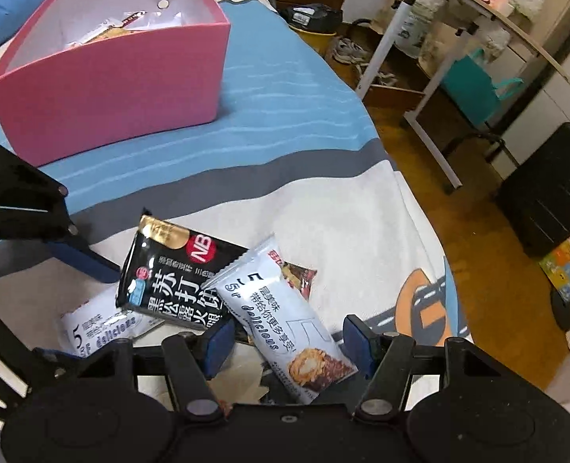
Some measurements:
**Question:** Taking 25 inches as the threshold, is the surface at column 358, row 18 beyond it from the camera? (Y/N)
**Answer:** Y.

**Question:** How far from the camera would you say the surface at column 96, row 88 is? Measure in inches. Reply in plain English.
**Answer:** The image puts the surface at column 96, row 88 at a depth of 6.8 inches.

**Question:** Which of these is closer to the viewer: the surface at column 285, row 349 or the surface at column 355, row 309? Reply in plain English.
**Answer:** Out of the surface at column 285, row 349 and the surface at column 355, row 309, closest to the camera is the surface at column 285, row 349.

**Question:** Distance from the surface at column 358, row 18 to the surface at column 355, row 309? Measure in inches. Reply in plain English.
**Answer:** Between the surface at column 355, row 309 and the surface at column 358, row 18, the distance is 71.6 inches.

**Question:** What's the camera depth reading for the surface at column 334, row 159? Measure in inches. Reply in plain English.
**Answer:** From where the picture was taken, the surface at column 334, row 159 is about 10.6 inches away.

**Question:** depth from camera for the surface at column 452, row 92
Measure in inches. Reply in plain English.
**Answer:** The z-distance from the camera to the surface at column 452, row 92 is 38.4 inches.

**Question:** Are the camera and the surface at column 147, row 329 less than 10 inches apart? (Y/N)
**Answer:** Y.

